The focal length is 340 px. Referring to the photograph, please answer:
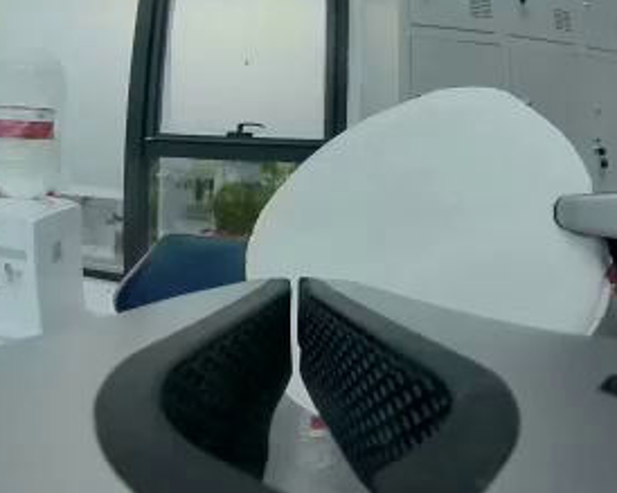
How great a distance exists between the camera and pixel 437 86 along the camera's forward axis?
761 millimetres

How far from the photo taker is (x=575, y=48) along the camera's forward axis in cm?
76.2

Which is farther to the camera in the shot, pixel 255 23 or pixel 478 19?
pixel 255 23

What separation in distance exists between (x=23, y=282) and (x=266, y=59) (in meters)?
1.310

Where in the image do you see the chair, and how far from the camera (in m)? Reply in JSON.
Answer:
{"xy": [174, 269], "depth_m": 1.002}

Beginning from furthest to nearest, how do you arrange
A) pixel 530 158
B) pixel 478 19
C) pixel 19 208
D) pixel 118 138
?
1. pixel 118 138
2. pixel 19 208
3. pixel 478 19
4. pixel 530 158

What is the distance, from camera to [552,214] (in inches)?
9.00

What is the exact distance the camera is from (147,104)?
136.7 centimetres

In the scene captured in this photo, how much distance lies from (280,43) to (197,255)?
3.395 feet

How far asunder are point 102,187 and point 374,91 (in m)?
1.400

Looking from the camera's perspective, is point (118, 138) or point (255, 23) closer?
point (255, 23)

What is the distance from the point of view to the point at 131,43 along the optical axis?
1321mm

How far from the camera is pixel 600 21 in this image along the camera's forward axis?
74.1 cm

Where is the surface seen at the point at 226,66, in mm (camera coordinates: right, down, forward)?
(-387, -807, 1386)

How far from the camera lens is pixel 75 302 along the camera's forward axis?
3.914 ft

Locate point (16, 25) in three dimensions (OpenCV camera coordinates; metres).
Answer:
(-1.641, -1.050, 1.237)

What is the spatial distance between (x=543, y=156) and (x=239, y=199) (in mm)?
1520

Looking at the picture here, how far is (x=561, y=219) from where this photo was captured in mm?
224
